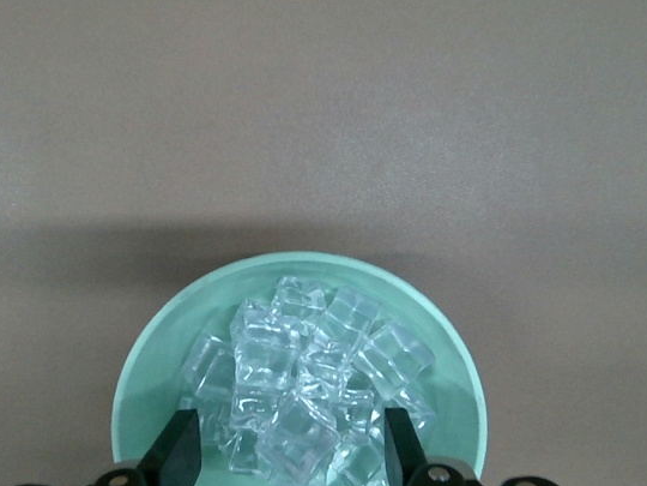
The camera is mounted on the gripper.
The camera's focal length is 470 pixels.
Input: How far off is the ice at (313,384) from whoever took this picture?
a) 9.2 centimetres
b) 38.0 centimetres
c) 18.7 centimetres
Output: c
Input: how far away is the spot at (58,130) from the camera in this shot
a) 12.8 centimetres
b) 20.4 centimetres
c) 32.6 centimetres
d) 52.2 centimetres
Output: b
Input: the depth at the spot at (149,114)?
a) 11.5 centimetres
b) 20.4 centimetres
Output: b
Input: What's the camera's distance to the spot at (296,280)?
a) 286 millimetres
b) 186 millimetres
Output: b
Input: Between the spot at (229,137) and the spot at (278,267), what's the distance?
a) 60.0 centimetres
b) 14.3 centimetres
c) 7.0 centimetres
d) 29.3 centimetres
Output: c
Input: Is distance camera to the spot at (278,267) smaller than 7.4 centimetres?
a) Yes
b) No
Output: b
